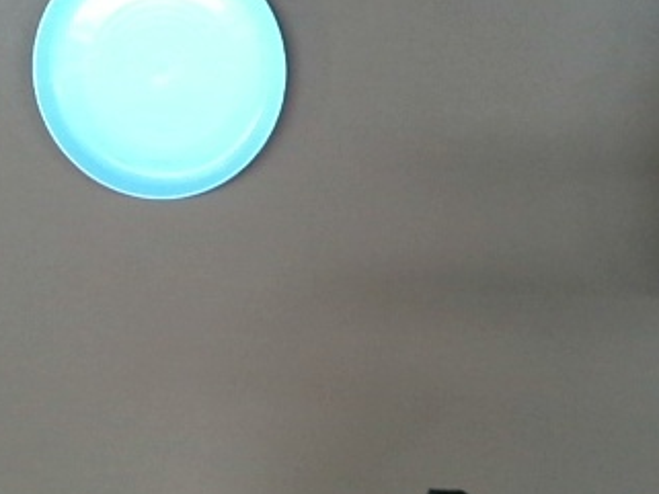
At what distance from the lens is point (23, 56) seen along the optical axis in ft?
1.88

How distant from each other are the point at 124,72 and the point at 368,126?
18.4cm

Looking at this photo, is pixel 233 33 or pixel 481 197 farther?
pixel 481 197

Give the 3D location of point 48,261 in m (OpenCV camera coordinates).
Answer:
(-0.223, 0.012, 0.611)

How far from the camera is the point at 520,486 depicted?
0.67m

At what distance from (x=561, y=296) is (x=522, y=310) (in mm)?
31

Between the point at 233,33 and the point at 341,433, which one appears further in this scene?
the point at 341,433

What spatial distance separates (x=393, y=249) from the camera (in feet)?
2.02

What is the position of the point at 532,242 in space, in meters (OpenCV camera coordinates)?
(0.151, -0.003, 0.619)

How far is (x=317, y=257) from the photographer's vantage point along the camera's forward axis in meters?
0.62

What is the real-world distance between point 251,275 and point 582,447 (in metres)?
0.30

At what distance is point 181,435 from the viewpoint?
0.65m

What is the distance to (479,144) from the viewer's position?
59.9 cm

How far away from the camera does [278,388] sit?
0.64 m

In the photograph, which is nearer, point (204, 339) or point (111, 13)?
point (111, 13)

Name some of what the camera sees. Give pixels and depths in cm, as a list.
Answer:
- blue plate (163,70): 57.2 cm

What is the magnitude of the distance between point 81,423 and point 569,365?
39.6 cm

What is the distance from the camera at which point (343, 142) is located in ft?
1.95
